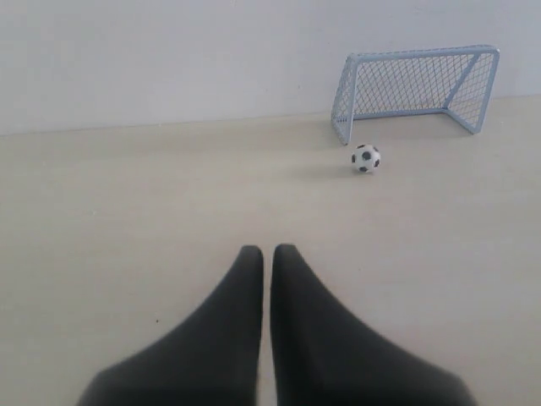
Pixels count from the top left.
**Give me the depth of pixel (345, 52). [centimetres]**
About 66.9 centimetres.

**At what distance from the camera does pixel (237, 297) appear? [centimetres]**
That's 8.5 centimetres.

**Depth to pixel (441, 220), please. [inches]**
Around 17.4 inches.

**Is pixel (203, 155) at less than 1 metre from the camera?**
Yes

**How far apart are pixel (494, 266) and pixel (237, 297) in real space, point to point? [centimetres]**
~37.0 centimetres

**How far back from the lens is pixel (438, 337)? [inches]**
It's about 12.7 inches away.

